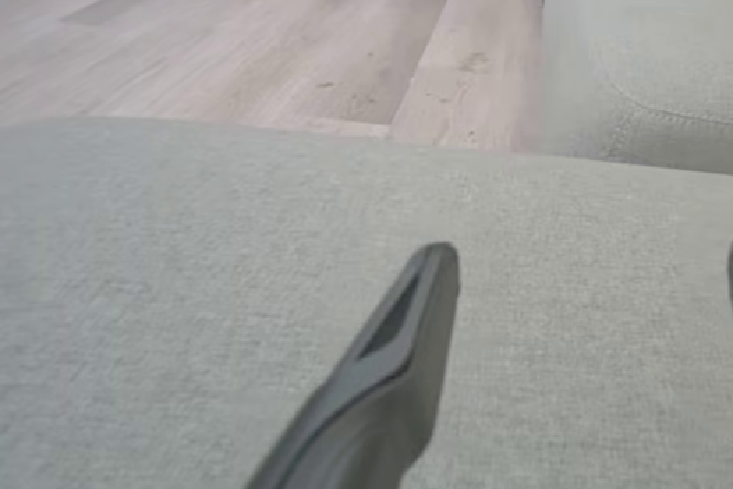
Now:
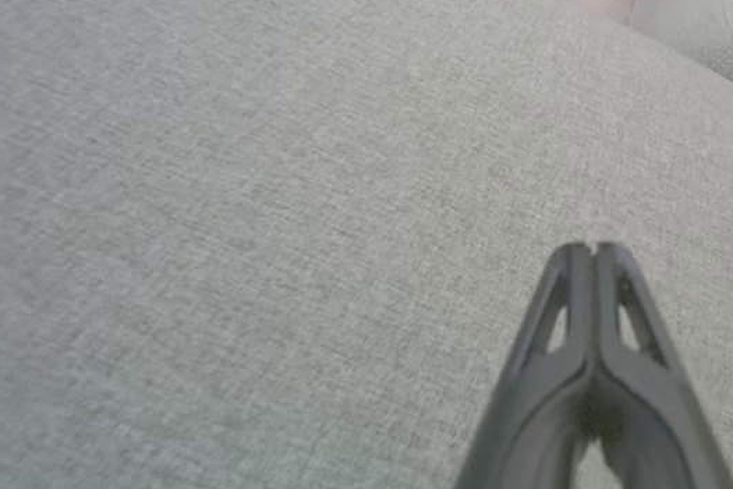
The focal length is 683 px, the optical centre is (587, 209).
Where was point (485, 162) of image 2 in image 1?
hidden
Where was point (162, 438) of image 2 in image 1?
out of view
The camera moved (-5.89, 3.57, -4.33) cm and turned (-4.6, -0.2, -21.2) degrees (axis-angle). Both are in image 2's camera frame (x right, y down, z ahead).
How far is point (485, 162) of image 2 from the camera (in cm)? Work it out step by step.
In image 1: hidden, so can't triangulate
Estimated depth: about 22.4 cm
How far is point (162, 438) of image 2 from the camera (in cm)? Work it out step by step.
In image 1: out of view, so can't triangulate
Estimated depth: about 12.7 cm
